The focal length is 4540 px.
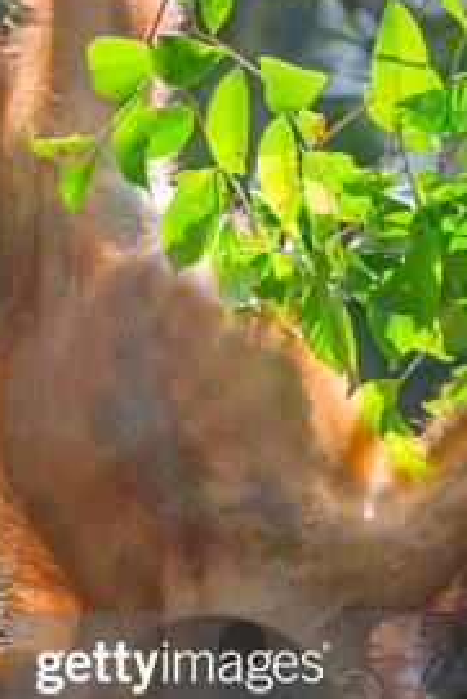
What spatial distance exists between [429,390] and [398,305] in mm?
2789

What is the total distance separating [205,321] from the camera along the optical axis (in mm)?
7964

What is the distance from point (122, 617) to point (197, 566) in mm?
462

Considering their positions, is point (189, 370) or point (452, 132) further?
point (189, 370)

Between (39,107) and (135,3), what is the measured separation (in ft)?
0.84

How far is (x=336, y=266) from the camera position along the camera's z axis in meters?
6.45

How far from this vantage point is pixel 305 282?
6.56 meters

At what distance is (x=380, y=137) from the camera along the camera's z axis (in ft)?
35.6

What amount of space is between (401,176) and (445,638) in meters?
0.88

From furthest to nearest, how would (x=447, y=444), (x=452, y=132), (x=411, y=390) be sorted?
(x=411, y=390), (x=447, y=444), (x=452, y=132)

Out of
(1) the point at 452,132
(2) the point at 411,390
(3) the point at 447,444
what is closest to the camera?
(1) the point at 452,132

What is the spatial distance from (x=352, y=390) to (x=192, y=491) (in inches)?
32.5

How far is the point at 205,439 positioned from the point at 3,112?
0.79 metres

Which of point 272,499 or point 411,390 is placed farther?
point 411,390

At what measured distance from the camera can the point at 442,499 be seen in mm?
7464

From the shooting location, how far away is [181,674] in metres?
8.00

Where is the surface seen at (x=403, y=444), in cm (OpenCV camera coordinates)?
(28, 16, 743)

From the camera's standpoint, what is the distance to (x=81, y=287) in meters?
8.22

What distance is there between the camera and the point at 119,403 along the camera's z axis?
8036mm

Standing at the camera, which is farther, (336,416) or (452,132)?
(336,416)

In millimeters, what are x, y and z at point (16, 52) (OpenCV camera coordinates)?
(-397, -544, 8331)

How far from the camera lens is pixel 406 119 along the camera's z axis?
6295 mm

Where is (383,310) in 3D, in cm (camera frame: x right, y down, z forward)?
(21, -5, 645)
